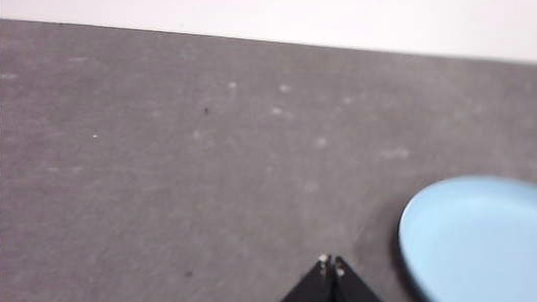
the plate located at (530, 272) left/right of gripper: Right.
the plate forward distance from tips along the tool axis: 19 cm.
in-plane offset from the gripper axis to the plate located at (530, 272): 15 cm to the right, then 12 cm down.
